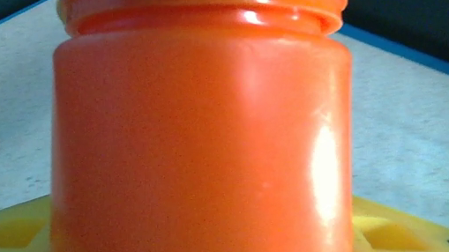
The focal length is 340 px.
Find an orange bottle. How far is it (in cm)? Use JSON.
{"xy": [202, 175], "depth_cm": 4.5}
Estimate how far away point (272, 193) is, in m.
0.046
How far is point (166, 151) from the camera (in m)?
0.046
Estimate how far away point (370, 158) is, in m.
0.417
